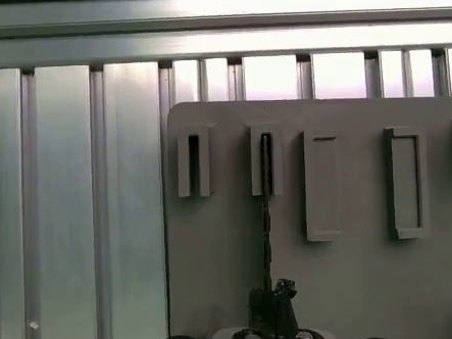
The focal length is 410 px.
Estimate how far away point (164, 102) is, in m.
0.231
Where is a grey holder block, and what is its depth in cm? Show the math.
Pixel: (406, 167)
Edges: (404, 128), (410, 238)
Size in pixels = sqrt((410 - 404)**2 + (238 - 128)**2) = 110 px
Physical size ~ 5.8 cm
Depth = focal length * physical size / size in pixels = 410 * 5.8 / 110 = 21.6 cm
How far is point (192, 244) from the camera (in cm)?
22.1
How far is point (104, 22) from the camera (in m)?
0.230
